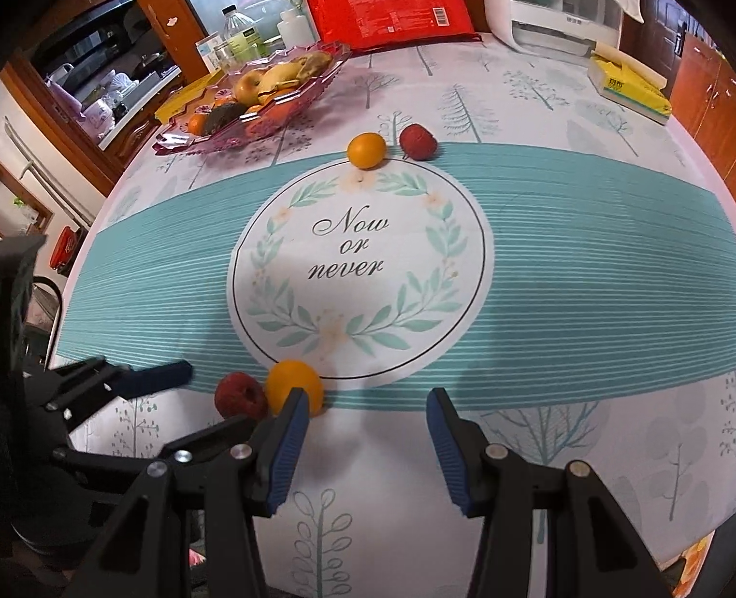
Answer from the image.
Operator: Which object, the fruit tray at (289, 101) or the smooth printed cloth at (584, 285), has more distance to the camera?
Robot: the fruit tray
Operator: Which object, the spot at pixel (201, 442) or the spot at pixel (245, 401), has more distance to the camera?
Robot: the spot at pixel (245, 401)
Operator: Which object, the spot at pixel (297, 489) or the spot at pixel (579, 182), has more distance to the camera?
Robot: the spot at pixel (579, 182)
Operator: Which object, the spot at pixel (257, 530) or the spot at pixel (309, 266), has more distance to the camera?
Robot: the spot at pixel (309, 266)
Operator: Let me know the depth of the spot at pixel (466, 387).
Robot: about 15.5 cm
